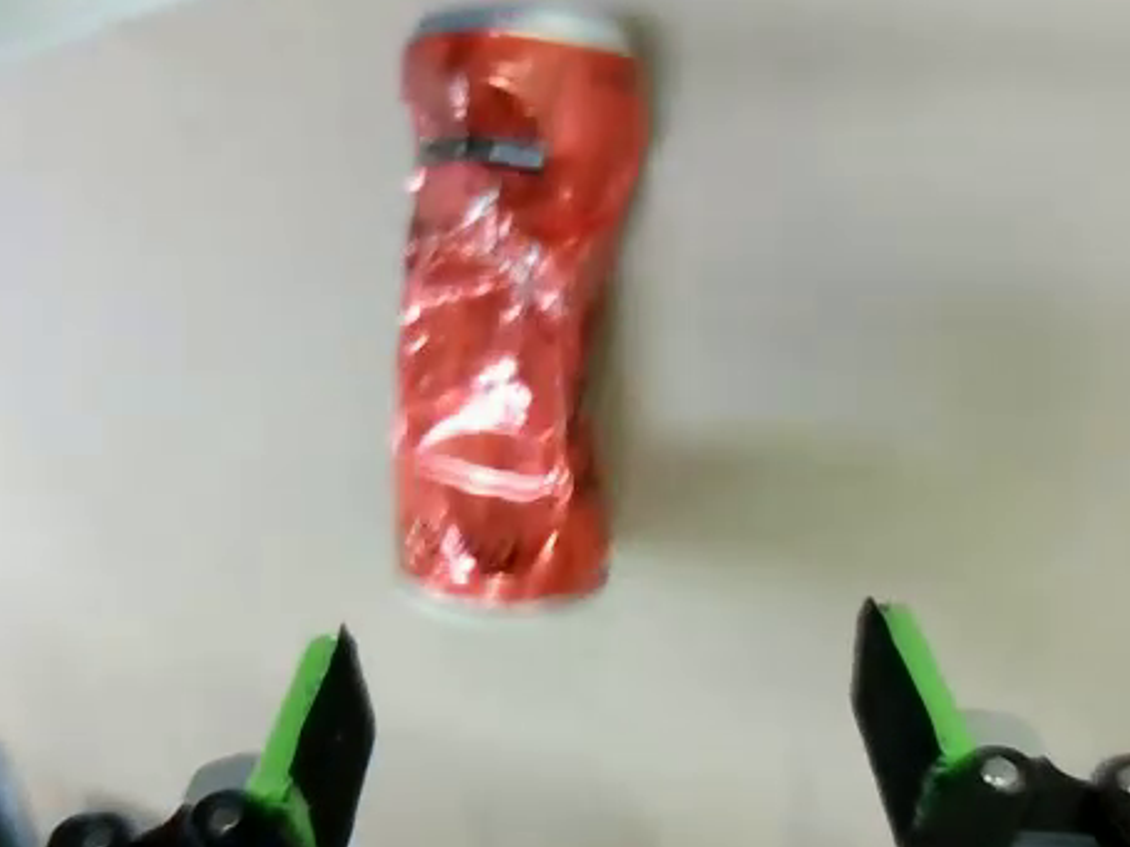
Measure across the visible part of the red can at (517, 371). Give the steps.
Physical span ≈ 12.5 cm
Edges: (511, 602), (527, 9)
Span in the image = sqrt((527 - 511)^2 + (602 - 9)^2) = 593 px
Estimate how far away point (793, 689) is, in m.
0.226
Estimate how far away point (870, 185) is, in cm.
19.2
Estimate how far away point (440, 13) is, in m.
0.216
